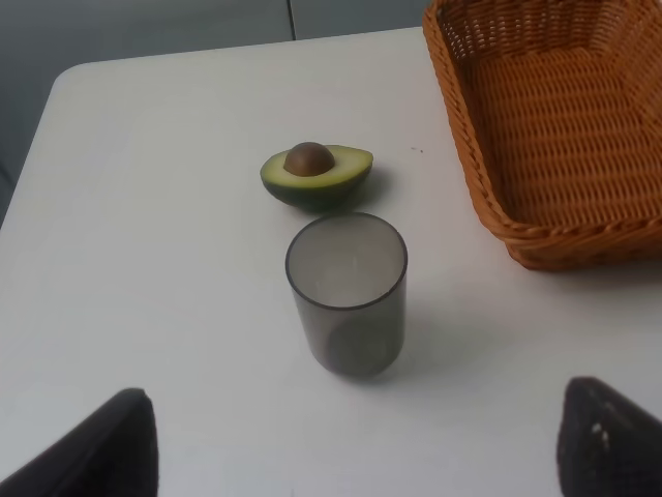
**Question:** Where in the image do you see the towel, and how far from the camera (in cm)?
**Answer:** No towel in view, so I can't say.

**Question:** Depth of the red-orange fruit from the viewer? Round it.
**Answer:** I don't see the red-orange fruit anywhere in the frame.

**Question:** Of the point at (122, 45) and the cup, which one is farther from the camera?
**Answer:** the point at (122, 45)

